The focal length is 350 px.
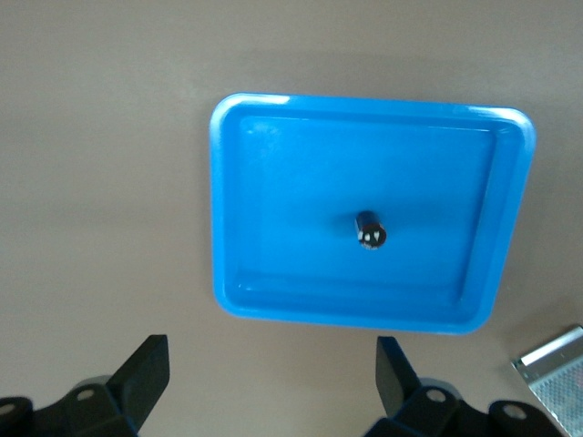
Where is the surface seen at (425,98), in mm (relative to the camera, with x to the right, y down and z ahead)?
(141, -133, 376)

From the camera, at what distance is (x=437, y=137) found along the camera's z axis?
38.6 cm

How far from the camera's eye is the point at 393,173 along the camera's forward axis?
1.319ft

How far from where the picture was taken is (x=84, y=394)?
0.339 feet

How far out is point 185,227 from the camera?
43.7 centimetres

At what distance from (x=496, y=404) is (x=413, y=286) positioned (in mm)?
360

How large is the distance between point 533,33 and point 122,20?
16.56 inches

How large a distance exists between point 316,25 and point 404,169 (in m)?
0.179

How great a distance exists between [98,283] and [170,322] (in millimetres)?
108

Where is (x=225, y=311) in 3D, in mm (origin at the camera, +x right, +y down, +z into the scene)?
(-92, 120, 473)

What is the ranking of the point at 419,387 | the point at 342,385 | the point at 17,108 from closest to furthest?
the point at 419,387 < the point at 17,108 < the point at 342,385

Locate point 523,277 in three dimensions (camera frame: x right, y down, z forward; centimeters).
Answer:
(28.5, 6.8, 43.6)

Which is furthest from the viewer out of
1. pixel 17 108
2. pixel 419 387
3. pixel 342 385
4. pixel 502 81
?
pixel 342 385

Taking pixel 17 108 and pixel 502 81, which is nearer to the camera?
pixel 502 81

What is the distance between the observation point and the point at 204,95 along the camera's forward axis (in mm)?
386

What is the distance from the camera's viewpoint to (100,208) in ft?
1.426

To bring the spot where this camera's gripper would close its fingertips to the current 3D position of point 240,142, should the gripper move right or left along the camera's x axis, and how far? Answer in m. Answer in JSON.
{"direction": "left", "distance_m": 0.051}

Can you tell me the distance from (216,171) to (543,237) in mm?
391

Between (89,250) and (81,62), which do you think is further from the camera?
(89,250)

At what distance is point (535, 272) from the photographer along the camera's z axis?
43.3 cm

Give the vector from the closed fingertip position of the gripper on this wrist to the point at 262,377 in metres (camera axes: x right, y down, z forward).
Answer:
(-0.035, 0.160, 0.339)

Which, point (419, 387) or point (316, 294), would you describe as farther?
point (316, 294)

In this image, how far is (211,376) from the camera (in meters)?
0.508

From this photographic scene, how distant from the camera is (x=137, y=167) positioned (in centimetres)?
41.6

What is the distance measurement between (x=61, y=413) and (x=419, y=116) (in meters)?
0.362

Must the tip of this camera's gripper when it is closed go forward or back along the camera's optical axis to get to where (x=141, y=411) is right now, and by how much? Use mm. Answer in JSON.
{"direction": "back", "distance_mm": 39}

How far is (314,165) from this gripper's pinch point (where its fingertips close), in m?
0.273
